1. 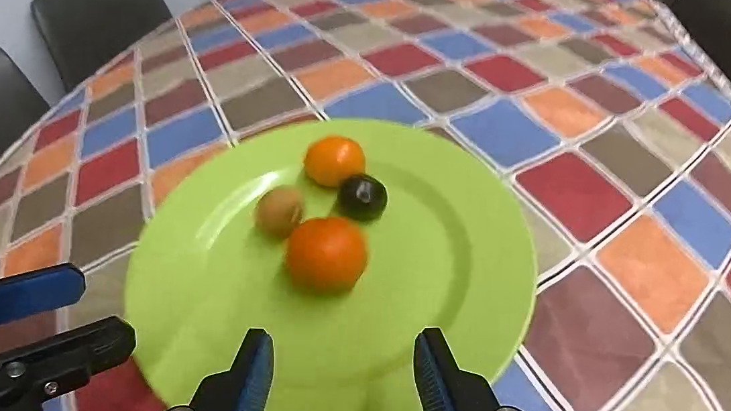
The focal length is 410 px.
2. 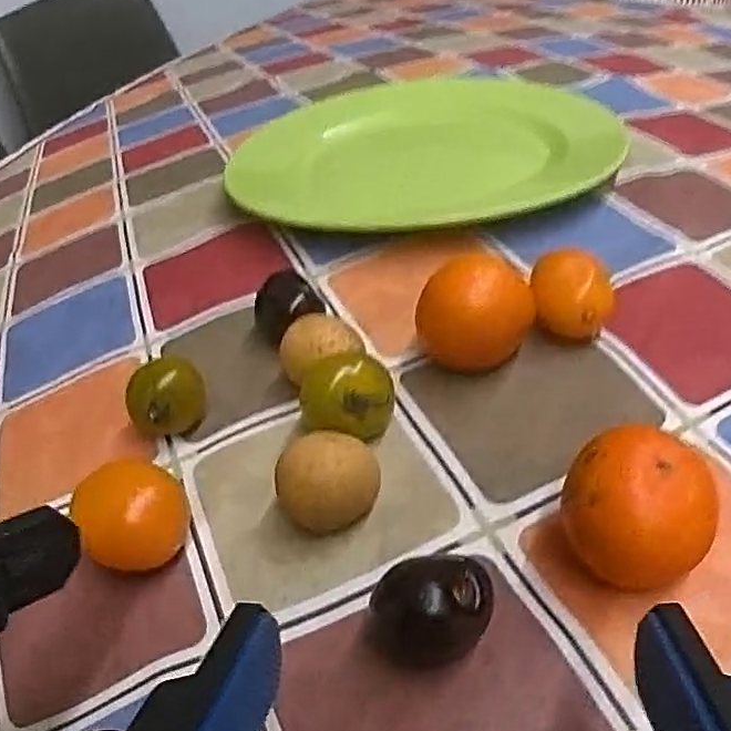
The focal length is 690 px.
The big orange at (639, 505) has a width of 3.9 cm.
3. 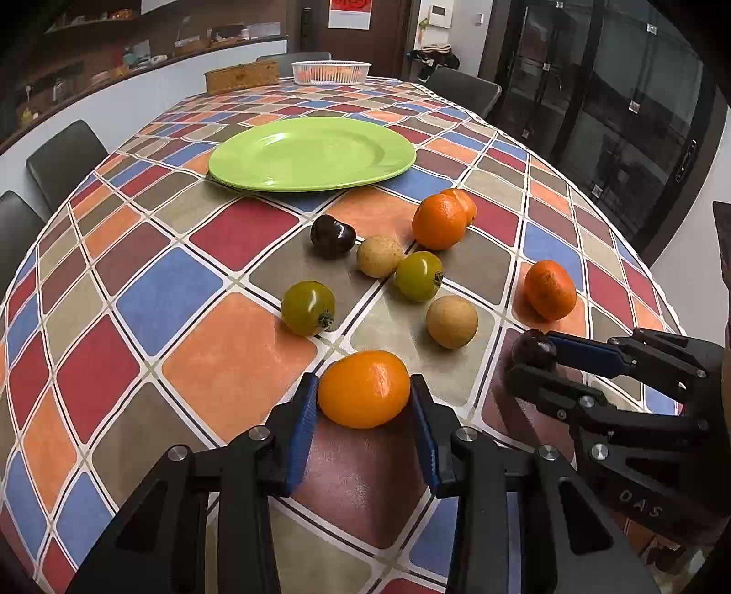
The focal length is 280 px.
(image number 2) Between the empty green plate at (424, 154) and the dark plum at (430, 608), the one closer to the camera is the dark plum.
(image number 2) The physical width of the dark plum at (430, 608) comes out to 2.8 cm.
